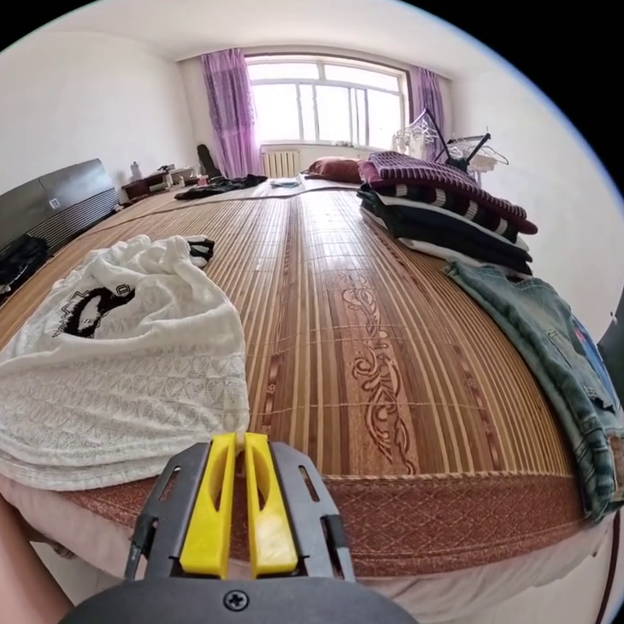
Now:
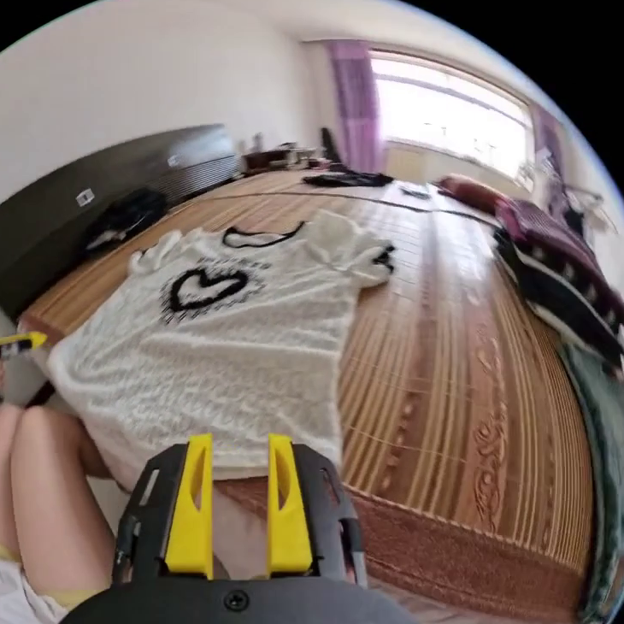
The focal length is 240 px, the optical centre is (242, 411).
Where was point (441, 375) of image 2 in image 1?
[305, 329]
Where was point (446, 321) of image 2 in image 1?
[306, 278]
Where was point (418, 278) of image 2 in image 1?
[279, 251]
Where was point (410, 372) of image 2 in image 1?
[273, 336]
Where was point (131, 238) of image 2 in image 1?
[18, 288]
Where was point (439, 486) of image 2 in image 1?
[324, 439]
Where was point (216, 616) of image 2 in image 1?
on the gripper
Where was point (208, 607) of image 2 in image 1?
on the gripper
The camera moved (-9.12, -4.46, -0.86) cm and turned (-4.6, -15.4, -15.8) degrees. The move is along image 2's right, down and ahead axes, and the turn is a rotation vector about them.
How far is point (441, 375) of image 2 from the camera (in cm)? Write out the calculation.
Match in image 1: (305, 329)
Lens distortion: too large to triangulate
Depth ≈ 26.9 cm
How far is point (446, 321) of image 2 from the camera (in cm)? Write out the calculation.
Match in image 1: (306, 278)
Lens distortion: too large to triangulate
Depth ≈ 31.3 cm
